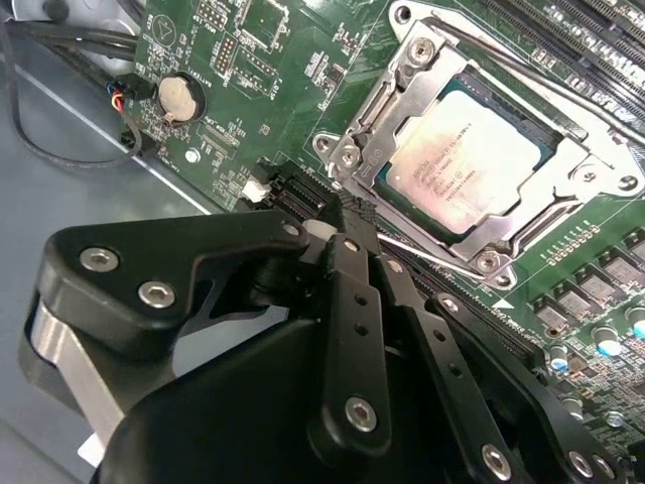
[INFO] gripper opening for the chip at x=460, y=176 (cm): 4.8
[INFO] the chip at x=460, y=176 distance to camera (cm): 14.4
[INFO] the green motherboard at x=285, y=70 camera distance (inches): 6.2
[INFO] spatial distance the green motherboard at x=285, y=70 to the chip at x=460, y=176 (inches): 3.1
